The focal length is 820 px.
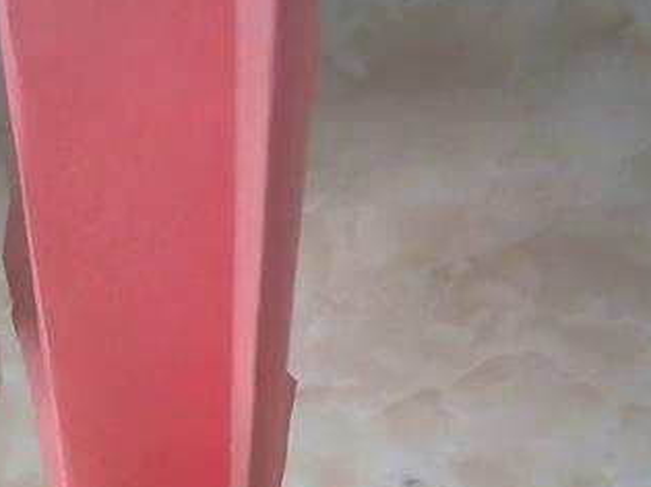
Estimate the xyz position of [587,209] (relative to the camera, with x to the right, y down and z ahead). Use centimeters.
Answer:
(7.8, -1.0, 25.4)

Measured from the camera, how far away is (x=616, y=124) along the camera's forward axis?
0.26 meters

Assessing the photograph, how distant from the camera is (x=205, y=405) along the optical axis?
0.367 ft

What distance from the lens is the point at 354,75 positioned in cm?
29.8

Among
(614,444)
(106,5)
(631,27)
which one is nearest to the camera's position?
(106,5)

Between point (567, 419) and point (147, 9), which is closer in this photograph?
point (147, 9)

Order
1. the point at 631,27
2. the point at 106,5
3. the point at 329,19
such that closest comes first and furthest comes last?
the point at 106,5 → the point at 631,27 → the point at 329,19

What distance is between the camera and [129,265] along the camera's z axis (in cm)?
11.3

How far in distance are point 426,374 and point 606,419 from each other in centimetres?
5.4

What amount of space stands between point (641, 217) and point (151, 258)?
6.97 inches

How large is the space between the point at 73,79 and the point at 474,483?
18.3cm

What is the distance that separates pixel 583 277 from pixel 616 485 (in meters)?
0.06

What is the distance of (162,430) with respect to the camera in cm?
11.0

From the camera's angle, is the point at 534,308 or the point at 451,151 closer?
the point at 534,308

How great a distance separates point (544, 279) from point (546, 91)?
0.06m

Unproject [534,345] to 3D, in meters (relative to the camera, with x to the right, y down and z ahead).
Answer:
(0.062, 0.031, 0.251)

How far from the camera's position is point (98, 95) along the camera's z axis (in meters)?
0.12

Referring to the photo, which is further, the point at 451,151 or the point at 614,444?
the point at 451,151

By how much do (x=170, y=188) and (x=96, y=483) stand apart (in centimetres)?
4.3

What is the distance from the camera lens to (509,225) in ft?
0.86

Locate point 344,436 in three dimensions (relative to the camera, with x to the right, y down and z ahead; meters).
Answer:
(0.006, 0.064, 0.269)

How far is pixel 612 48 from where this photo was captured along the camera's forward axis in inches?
10.32

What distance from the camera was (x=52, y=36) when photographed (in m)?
0.12
